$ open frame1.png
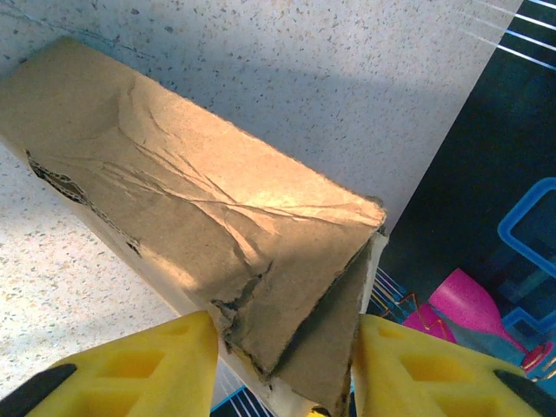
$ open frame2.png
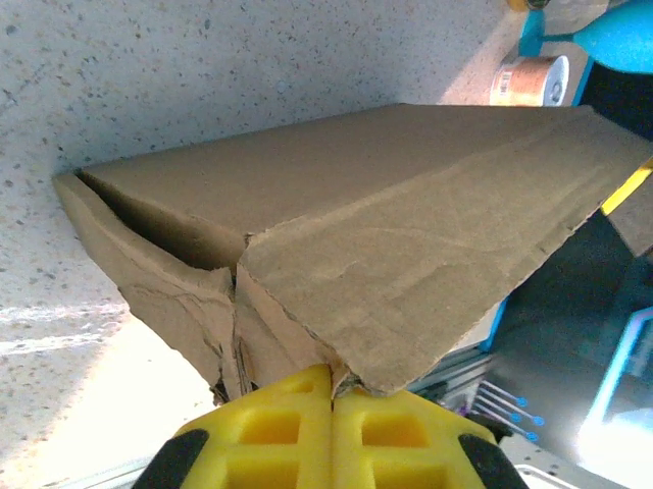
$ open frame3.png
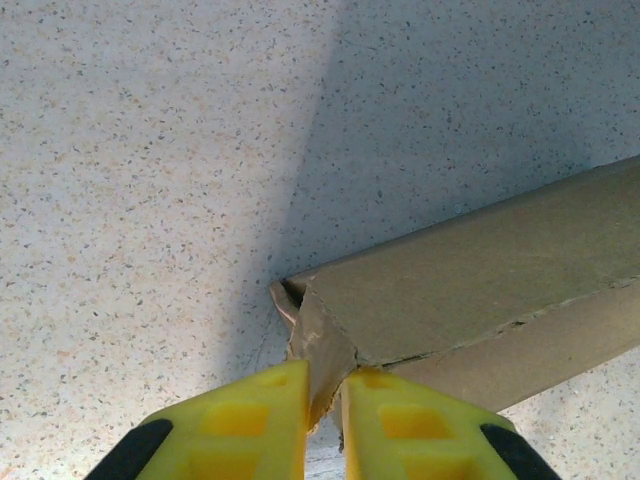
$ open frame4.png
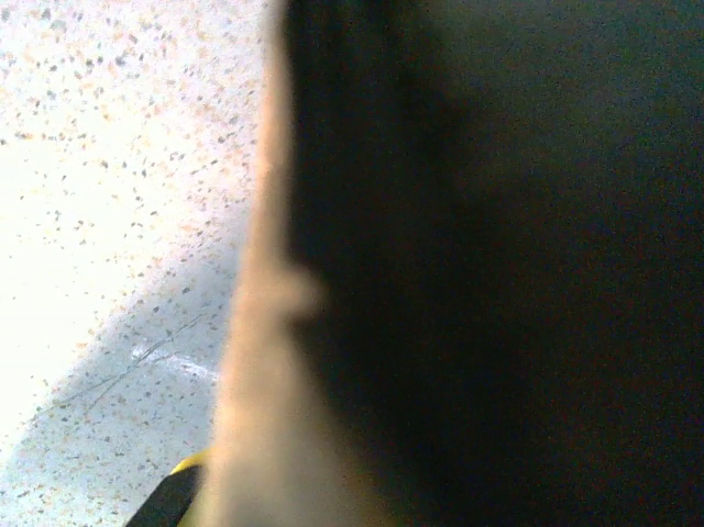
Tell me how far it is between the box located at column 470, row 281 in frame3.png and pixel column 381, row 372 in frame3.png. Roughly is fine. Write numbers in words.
Thirty-five millimetres.
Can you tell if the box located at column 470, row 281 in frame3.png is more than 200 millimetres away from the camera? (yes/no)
No.
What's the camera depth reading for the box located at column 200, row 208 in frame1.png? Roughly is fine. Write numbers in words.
Ninety-nine millimetres.
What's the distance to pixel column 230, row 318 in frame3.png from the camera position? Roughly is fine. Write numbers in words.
Two hundred sixty-nine millimetres.
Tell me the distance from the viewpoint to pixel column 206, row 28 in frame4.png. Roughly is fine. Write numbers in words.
One hundred ninety-three millimetres.
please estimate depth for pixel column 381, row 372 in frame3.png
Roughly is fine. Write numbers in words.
Eighty-two millimetres.
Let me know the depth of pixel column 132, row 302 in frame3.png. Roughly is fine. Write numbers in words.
Two hundred sixty millimetres.
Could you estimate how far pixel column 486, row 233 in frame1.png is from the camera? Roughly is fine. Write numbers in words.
Five hundred fifty-two millimetres.
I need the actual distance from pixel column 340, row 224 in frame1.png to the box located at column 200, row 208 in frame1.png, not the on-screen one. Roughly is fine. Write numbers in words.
Forty-one millimetres.
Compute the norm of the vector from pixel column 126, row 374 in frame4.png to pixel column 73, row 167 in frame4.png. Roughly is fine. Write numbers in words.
One hundred fourteen millimetres.
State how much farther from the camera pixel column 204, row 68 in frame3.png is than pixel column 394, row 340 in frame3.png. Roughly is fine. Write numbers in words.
Two hundred millimetres.
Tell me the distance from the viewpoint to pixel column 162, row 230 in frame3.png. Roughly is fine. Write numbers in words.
Two hundred sixty-seven millimetres.
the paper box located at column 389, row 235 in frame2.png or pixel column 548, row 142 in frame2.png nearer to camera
The paper box located at column 389, row 235 in frame2.png.
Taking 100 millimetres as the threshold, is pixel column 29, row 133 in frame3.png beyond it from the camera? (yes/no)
Yes.
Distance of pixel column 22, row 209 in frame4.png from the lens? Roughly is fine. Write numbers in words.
One hundred ninety-eight millimetres.
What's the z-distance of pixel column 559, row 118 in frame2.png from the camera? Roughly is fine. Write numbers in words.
Two hundred thirty-seven millimetres.
